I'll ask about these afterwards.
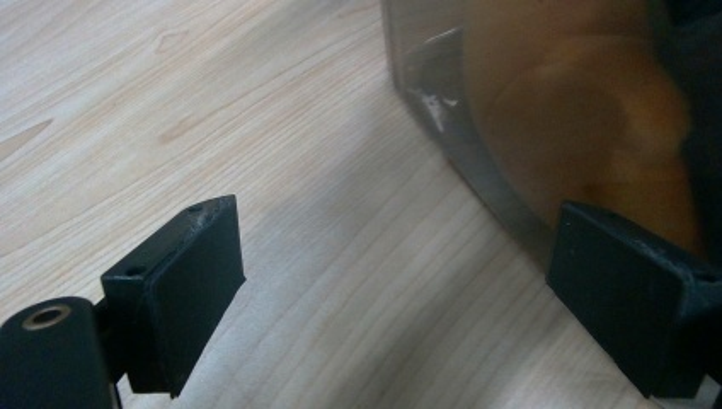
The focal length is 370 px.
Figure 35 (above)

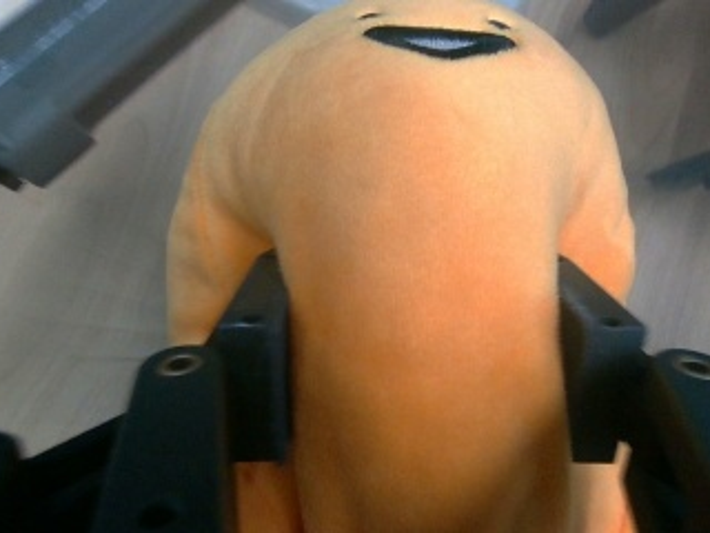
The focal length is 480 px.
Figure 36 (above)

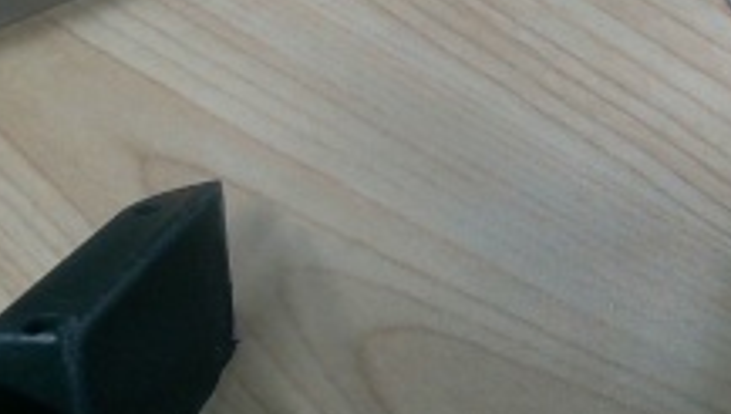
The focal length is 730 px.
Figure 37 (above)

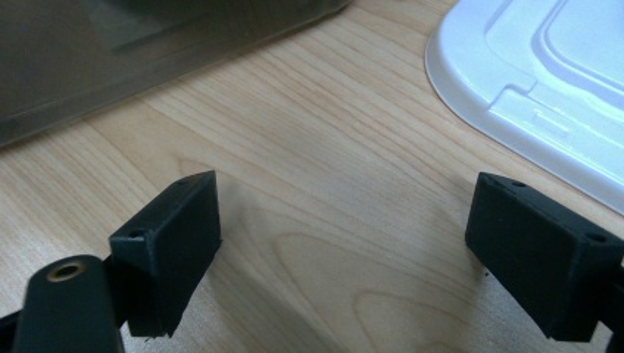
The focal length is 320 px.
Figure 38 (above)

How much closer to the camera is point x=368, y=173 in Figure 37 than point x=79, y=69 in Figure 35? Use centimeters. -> 8.9
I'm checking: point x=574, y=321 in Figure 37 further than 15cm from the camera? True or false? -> False
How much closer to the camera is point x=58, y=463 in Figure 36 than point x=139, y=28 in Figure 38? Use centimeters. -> 6.2
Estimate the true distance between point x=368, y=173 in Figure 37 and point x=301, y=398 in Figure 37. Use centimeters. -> 3.5
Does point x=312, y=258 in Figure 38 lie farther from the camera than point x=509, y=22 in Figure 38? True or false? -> False
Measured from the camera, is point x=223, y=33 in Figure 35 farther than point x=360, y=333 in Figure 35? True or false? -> True
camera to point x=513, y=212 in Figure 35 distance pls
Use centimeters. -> 15.2
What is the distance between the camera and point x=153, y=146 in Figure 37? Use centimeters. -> 12.0
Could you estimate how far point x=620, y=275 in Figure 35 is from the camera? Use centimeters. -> 7.5
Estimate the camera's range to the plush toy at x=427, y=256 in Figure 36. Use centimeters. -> 7.9
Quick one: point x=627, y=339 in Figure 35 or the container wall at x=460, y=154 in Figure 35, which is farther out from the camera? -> container wall at x=460, y=154 in Figure 35
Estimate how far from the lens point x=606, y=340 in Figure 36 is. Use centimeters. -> 7.5
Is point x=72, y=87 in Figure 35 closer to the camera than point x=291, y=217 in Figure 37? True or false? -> False
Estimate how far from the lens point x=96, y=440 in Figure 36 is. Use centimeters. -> 7.0
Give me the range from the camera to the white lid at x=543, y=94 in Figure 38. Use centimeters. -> 11.4
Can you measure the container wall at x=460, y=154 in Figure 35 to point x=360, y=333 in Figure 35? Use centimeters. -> 8.9
